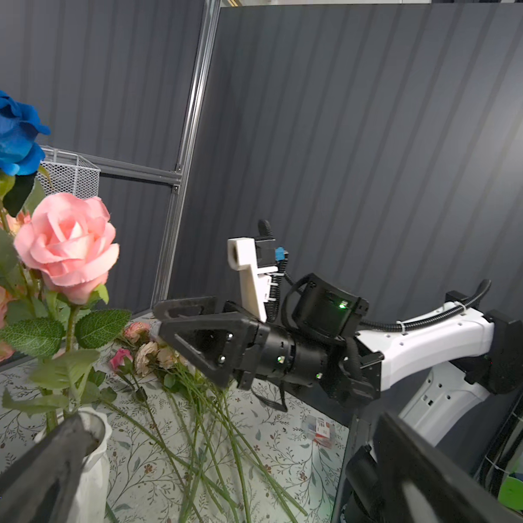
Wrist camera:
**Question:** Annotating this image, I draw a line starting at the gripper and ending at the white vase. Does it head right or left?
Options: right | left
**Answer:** left

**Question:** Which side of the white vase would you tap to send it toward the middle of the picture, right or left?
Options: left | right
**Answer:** left

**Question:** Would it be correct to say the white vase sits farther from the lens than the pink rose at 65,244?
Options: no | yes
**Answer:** yes

